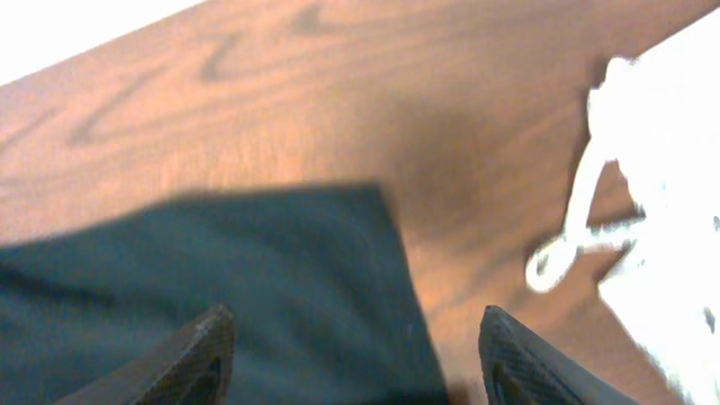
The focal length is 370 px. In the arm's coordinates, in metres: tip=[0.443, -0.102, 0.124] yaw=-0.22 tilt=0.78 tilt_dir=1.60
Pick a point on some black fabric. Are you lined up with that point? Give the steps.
Black fabric: at (290, 254)
Where the gripper would land if it went straight down: (411, 328)
Error right in the image ~ -0.079 m
Error up in the image ~ 0.047 m
Image right, in the arm's axes = (cos(yaw), sin(yaw)) = (cos(-0.22), sin(-0.22)) = (0.976, -0.218)
Image up, in the arm's axes = (-sin(yaw), cos(yaw)) = (0.218, 0.976)
Move = error right * image right + error up * image up = -0.079 * (0.976, -0.218) + 0.047 * (0.218, 0.976) = (-0.067, 0.063) m
Goal = tip + move = (0.443, -0.102) + (-0.067, 0.063) = (0.376, -0.039) m
Distance to move = sqrt((-0.067)**2 + 0.063**2) = 0.092 m
Lined up (within 0.02 m)? 0.092 >= 0.02, so no
